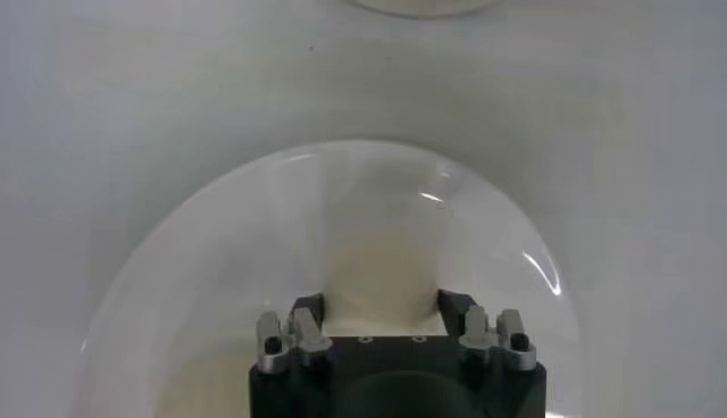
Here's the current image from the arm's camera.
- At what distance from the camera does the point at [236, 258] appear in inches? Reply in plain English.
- About 8.8 inches from the camera.
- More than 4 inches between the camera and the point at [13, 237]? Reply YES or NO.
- YES.
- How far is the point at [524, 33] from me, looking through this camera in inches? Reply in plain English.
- Depth: 10.9 inches.
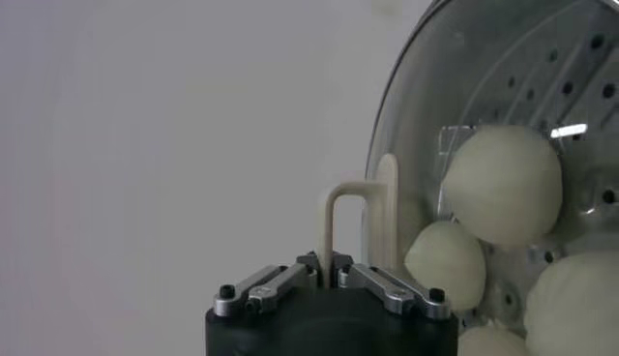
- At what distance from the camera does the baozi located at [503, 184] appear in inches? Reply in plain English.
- About 7.1 inches from the camera.
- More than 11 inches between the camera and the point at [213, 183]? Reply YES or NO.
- YES.
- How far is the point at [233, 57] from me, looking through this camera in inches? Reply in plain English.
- Depth: 20.1 inches.
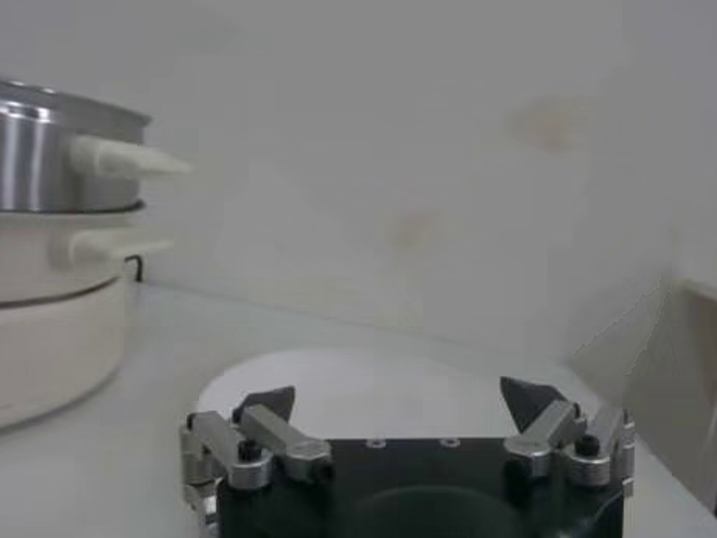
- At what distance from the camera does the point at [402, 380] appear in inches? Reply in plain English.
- About 20.4 inches from the camera.
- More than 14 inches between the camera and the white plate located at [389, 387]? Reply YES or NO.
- YES.
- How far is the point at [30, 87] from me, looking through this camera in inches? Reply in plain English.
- Depth: 12.0 inches.
